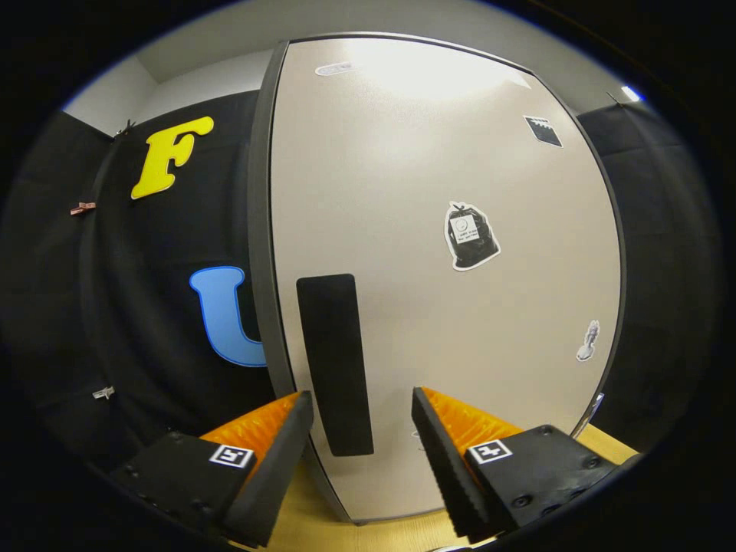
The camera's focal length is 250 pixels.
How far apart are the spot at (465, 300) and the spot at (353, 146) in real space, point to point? 135 millimeters
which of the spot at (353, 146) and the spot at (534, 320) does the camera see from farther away The spot at (534, 320)
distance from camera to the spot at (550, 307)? 165 millimeters
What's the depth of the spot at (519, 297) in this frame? 160 millimeters
